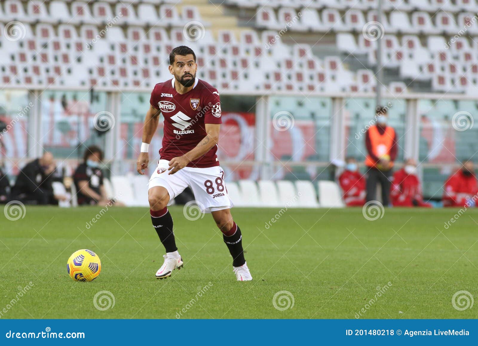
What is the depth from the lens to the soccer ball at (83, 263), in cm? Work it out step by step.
Edge pixels: (66, 265), (101, 265)
Actual span parallel to the image plane ≈ 30.2 cm
Apparent span = 101 - 66 = 35 px
Focal length ≈ 770 px
Distance = focal length × actual span / apparent span = 770 × 30.2 / 35 = 664.4 cm
